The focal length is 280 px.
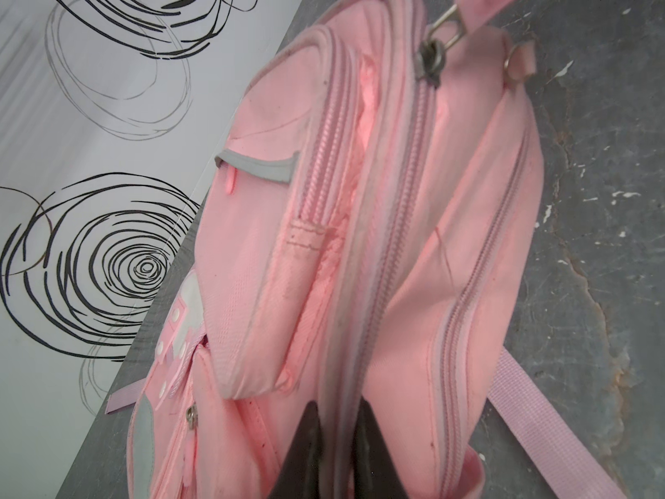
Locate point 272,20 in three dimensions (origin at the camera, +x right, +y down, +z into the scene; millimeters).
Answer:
(-131, -468, 623)

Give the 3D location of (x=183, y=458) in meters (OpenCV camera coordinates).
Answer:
(-0.103, 0.135, 0.193)

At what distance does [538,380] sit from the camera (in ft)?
0.551

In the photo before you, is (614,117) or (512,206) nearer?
(512,206)

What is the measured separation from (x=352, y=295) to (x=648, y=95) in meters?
0.262

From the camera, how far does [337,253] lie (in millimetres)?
99

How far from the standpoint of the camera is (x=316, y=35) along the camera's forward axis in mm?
112

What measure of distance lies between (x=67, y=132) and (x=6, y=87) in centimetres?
7.0

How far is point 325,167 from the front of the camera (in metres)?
0.098

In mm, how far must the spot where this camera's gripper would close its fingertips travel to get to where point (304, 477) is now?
33

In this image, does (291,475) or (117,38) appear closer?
(291,475)

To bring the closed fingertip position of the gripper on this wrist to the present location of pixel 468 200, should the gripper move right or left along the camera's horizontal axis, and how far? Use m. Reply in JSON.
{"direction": "right", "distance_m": 0.053}

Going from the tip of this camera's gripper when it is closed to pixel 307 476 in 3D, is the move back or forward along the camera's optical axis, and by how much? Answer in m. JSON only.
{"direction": "back", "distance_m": 0.031}

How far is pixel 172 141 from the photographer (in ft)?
1.743

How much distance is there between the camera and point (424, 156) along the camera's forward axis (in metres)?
0.088

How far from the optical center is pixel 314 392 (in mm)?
95

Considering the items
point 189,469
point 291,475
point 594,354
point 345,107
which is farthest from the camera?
point 189,469

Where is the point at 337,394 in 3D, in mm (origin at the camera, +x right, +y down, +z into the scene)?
(1, 40, 82)

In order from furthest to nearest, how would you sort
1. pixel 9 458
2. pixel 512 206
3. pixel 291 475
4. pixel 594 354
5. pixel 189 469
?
1. pixel 9 458
2. pixel 189 469
3. pixel 594 354
4. pixel 512 206
5. pixel 291 475

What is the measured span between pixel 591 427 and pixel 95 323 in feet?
2.142

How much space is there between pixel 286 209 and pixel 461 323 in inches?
3.46

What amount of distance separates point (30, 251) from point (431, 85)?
1.945 ft

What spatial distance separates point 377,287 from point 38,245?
22.64 inches

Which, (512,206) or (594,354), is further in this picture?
(594,354)

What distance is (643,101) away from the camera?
7.51 inches

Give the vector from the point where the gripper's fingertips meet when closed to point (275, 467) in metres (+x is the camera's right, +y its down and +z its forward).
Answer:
(-0.025, 0.034, 0.024)

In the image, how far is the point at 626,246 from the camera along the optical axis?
0.168 meters
